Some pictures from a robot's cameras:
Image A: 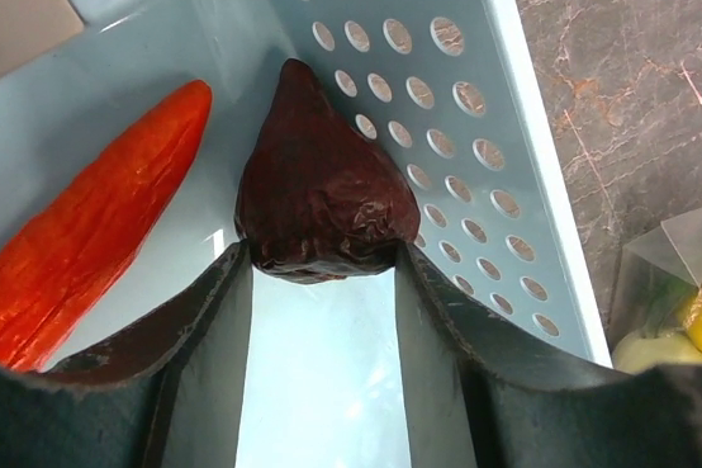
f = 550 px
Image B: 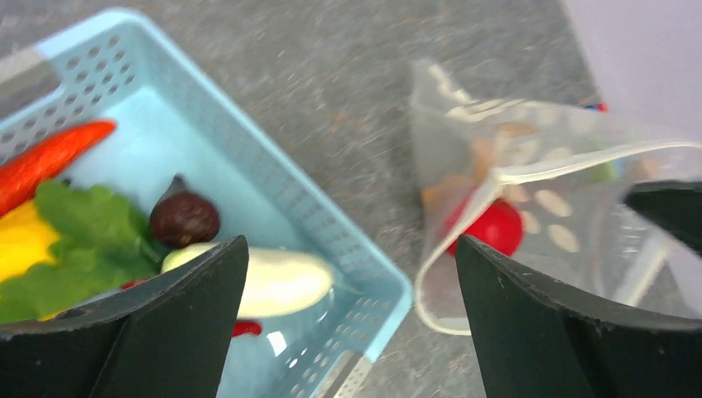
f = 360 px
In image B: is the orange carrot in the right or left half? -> left
